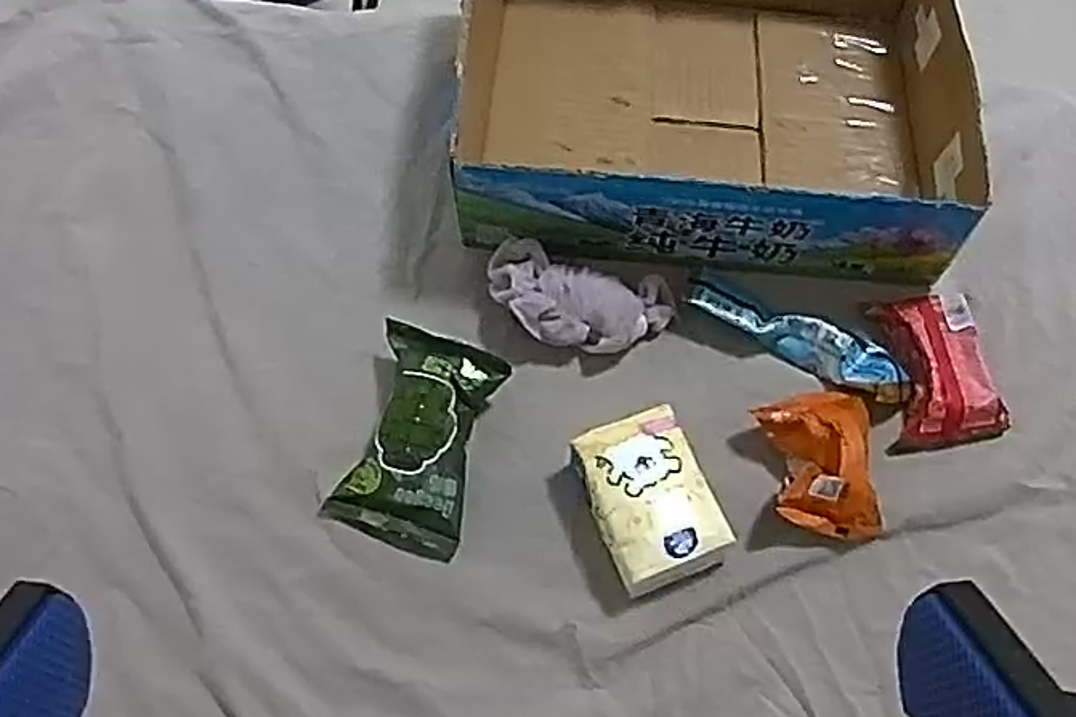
**Not the length, the width: how wide is the yellow tissue pack?**
65 millimetres

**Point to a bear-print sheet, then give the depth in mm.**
I don't see a bear-print sheet.

**Check whether the camera can see a blue packet. Reply YES or NO.**
YES

**Locate a grey cloth and estimate the distance from the camera (mm).**
(100, 364), 591 millimetres

